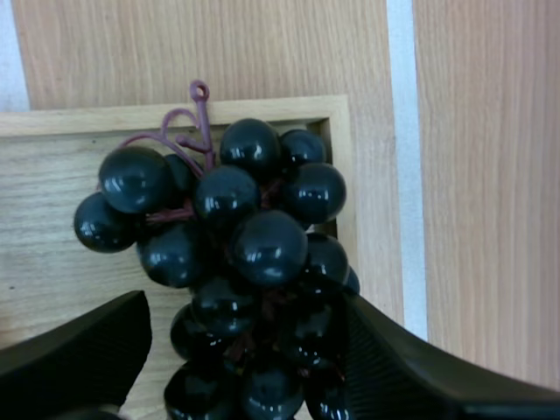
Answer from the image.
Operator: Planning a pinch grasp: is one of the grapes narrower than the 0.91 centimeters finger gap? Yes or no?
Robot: no
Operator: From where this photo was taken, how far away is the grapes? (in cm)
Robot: 9.0 centimeters
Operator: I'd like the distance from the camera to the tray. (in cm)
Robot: 13.0 centimeters
